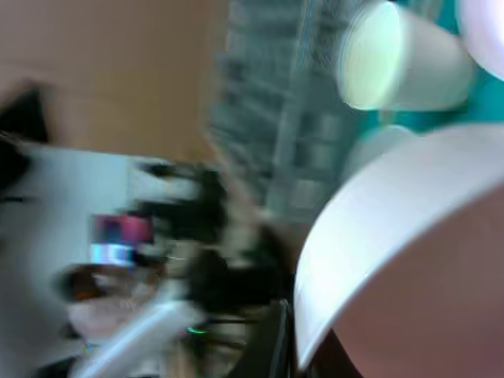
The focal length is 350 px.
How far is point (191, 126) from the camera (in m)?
0.958
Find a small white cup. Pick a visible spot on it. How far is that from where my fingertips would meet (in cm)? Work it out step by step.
Where the fingertips would meet: pixel (292, 318), depth ≈ 9.5 cm
Small white cup: pixel (407, 64), depth ≈ 22.6 cm
Ahead = object depth − fingertip depth = 22.6 − 9.5 = 13.1 cm
Right of the fingertips ≈ 7.5 cm
Down from the fingertips ≈ -11.7 cm
Distance = √(ahead² + right² + down²) = √(13.1² + 7.5² + (-11.7)²) = 19.1 cm
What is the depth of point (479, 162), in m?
0.069
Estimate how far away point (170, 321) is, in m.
0.495
